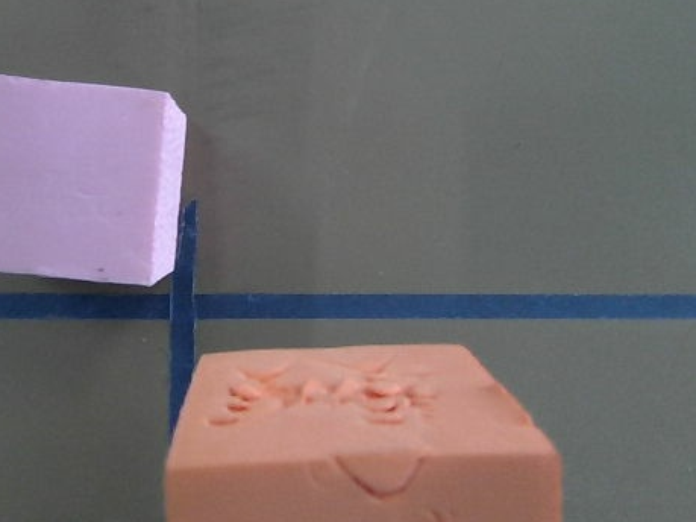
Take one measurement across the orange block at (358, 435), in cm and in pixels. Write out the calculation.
Real size ≈ 7.0 cm
Edge pixels: (175, 435), (545, 435)
Apparent size = 545 − 175 = 370 px
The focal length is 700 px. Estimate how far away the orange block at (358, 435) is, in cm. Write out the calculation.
Distance = focal length × real size / apparent size = 700 × 7.0 / 370 = 13.2 cm
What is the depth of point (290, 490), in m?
0.114
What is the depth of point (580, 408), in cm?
28.3
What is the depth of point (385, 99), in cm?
28.7
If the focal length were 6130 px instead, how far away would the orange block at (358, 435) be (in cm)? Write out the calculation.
Distance = focal length × real size / apparent size = 6130 × 7.0 / 370 = 116.0 cm
